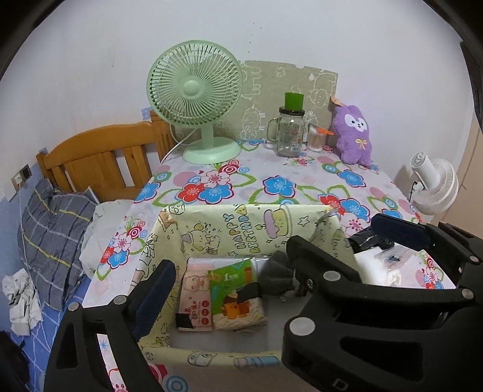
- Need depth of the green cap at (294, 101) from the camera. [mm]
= 420
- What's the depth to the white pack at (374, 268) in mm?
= 203
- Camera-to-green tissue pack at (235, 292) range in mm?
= 183
